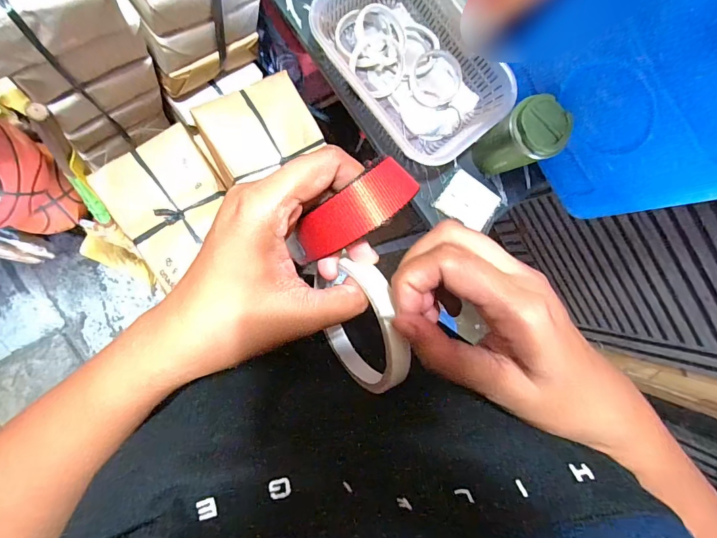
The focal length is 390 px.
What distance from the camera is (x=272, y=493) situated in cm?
15.5

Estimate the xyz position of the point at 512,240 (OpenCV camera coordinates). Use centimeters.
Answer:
(51.3, -9.7, 131.3)

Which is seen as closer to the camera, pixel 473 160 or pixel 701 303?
pixel 473 160

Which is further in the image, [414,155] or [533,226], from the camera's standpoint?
[533,226]

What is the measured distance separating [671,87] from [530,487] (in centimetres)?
45.7

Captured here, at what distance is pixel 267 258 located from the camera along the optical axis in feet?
0.568

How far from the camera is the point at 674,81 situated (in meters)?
0.416

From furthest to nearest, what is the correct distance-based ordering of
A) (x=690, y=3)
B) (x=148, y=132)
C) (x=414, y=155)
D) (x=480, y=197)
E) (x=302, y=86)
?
(x=302, y=86) → (x=148, y=132) → (x=480, y=197) → (x=414, y=155) → (x=690, y=3)

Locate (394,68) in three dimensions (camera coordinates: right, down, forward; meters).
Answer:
(0.056, -0.319, 0.603)

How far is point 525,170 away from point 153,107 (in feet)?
2.245

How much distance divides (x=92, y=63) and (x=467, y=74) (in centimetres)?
56.5

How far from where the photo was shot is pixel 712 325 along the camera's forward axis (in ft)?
2.825

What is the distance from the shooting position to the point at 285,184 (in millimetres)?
168

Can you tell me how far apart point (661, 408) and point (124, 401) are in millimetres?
1167

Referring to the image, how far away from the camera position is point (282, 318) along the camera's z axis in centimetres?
18.0

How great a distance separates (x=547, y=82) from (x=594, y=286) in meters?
0.769

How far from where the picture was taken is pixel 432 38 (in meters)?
0.615

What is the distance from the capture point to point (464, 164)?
66.0 cm

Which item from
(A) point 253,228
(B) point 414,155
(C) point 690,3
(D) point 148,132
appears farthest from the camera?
(D) point 148,132

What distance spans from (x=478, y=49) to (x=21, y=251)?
1.257 meters

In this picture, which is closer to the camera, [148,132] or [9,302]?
[148,132]

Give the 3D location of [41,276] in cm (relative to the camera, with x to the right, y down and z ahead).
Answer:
(-97.2, 2.2, 114.3)

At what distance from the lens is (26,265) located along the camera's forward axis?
1.128 m
